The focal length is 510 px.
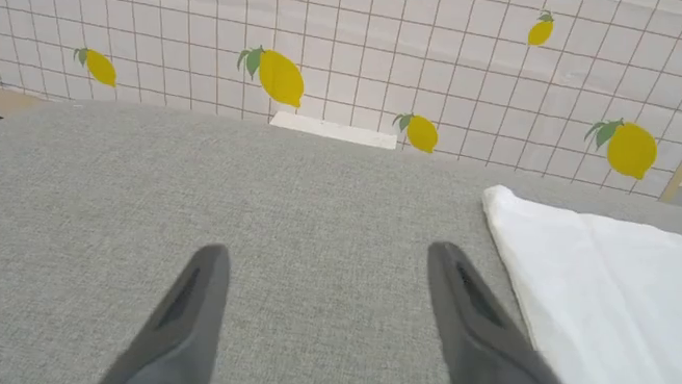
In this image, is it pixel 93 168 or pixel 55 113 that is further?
pixel 55 113

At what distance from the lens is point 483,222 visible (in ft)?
1.052

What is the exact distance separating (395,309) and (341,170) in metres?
0.134

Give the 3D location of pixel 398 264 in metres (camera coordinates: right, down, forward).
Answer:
(0.030, 0.038, 0.270)

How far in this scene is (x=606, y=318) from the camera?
254 millimetres

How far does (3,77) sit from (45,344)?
3.322 feet

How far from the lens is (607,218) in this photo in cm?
35.4

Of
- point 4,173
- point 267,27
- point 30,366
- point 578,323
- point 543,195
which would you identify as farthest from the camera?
point 267,27

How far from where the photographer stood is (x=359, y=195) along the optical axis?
326 millimetres

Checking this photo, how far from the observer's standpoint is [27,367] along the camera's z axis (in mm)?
187

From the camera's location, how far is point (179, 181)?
0.313 metres

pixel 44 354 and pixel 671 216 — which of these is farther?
pixel 671 216

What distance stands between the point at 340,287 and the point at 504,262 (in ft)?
0.318

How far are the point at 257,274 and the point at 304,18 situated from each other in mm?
679

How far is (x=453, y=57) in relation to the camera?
0.845 m

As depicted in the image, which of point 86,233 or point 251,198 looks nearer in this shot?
point 86,233

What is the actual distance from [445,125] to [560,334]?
0.693 metres

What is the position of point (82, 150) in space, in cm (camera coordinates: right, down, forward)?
(-17.4, -2.8, 33.5)

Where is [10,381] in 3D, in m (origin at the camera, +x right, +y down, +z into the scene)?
(-0.126, 0.072, 0.181)

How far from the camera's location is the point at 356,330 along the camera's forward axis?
0.743 feet

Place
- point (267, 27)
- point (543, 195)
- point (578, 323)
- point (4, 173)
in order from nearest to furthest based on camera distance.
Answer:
1. point (578, 323)
2. point (4, 173)
3. point (543, 195)
4. point (267, 27)

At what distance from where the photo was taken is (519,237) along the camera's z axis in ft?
0.984

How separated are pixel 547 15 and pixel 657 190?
365 millimetres
